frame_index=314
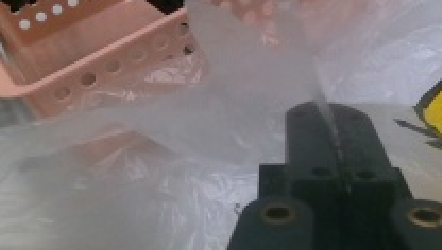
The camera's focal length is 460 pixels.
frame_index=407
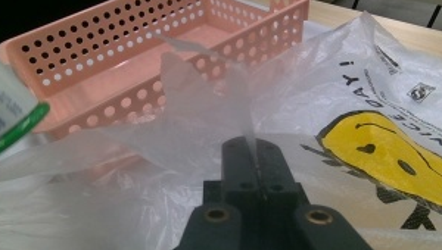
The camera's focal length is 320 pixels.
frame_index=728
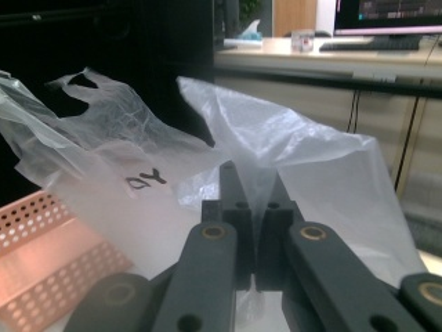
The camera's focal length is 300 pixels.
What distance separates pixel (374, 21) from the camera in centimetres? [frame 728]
151.1
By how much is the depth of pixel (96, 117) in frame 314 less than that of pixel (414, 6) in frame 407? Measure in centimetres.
150.0
